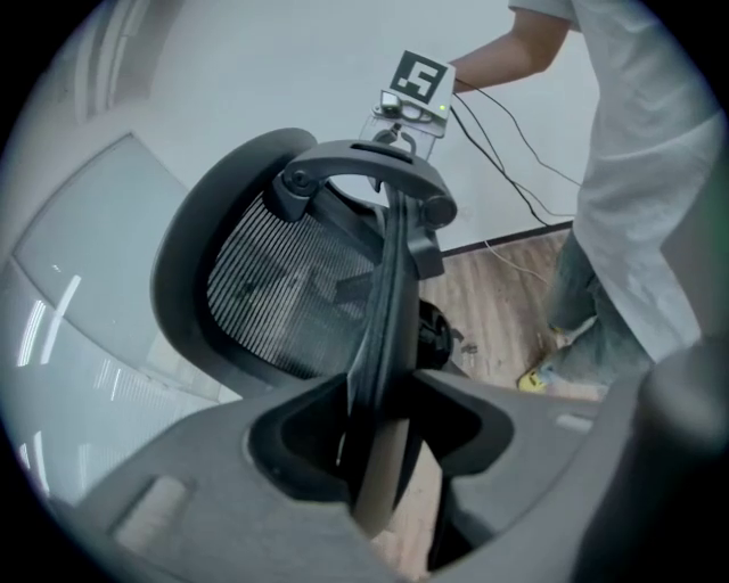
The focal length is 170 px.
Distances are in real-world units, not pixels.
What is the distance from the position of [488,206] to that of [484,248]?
0.329 metres

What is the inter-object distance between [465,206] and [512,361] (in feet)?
3.052

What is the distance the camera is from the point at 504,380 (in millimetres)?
685

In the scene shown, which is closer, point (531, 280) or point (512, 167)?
point (512, 167)

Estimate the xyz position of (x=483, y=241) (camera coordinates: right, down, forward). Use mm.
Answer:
(807, -351, 1082)

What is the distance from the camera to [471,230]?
1049 millimetres

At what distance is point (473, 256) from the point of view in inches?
44.69

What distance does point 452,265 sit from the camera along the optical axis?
1197 millimetres

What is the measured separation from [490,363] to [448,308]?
42.6 cm

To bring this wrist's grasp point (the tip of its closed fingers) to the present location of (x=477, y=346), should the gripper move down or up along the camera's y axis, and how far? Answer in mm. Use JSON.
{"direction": "down", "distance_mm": 264}

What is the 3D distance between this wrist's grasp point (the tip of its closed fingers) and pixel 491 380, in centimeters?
95.8

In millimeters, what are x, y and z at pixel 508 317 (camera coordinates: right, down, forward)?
(786, 152, 825)

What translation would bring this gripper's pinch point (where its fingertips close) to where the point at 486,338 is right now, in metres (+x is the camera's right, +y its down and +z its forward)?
(0.645, 0.219, 0.734)

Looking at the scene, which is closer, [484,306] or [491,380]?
[491,380]

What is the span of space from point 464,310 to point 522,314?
346 mm

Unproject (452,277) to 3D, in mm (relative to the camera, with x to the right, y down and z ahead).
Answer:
(581, -96, 1153)

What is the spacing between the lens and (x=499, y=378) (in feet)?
2.309

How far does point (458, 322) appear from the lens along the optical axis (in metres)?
0.982

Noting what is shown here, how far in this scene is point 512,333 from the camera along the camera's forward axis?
0.776 m

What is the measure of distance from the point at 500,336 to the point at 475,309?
0.733ft

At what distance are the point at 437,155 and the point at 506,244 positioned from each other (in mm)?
780

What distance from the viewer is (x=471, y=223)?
100.7cm

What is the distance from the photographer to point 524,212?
0.834 m

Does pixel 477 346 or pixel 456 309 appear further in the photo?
pixel 456 309
